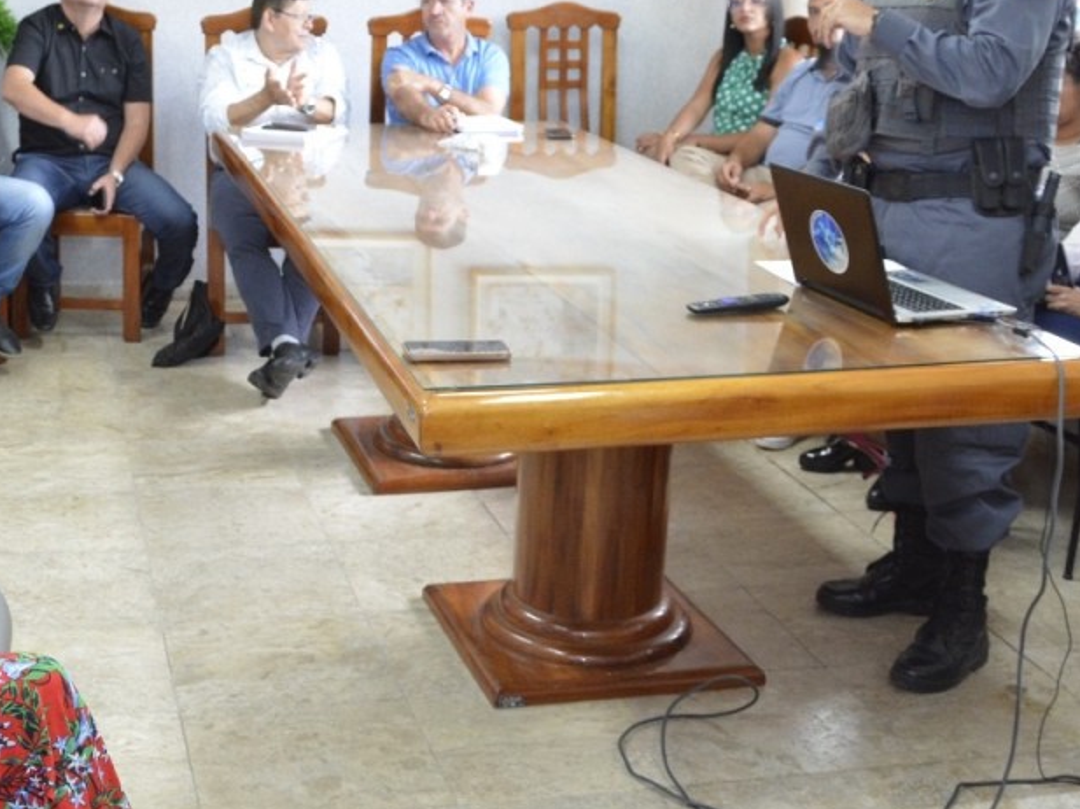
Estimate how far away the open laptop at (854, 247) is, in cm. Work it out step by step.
Edge pixels: (777, 211), (1016, 310)
Physical size ~ 41.0 cm
Apparent size = sqrt((1016 - 777)**2 + (310 - 211)**2) = 259 px
Focal length ~ 1670 px
Depth = focal length * physical size / apparent size = 1670 * 41.0 / 259 = 264.4 cm
